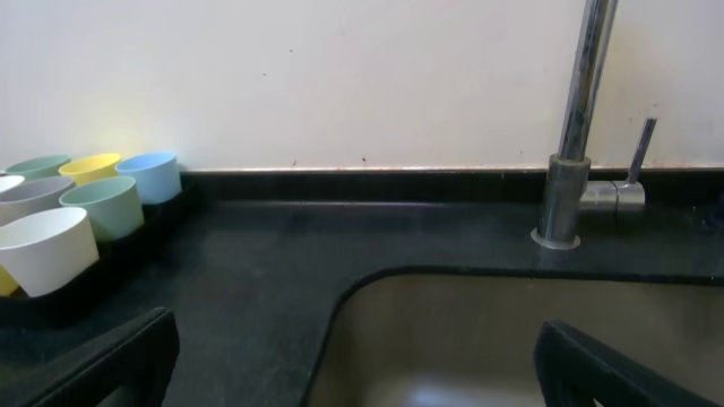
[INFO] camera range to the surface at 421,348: 12.2 inches
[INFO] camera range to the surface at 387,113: 18.1 inches
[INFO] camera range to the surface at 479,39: 15.9 inches
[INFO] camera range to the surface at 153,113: 20.4 inches
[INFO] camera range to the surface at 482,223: 17.2 inches
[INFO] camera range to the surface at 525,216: 17.4 inches
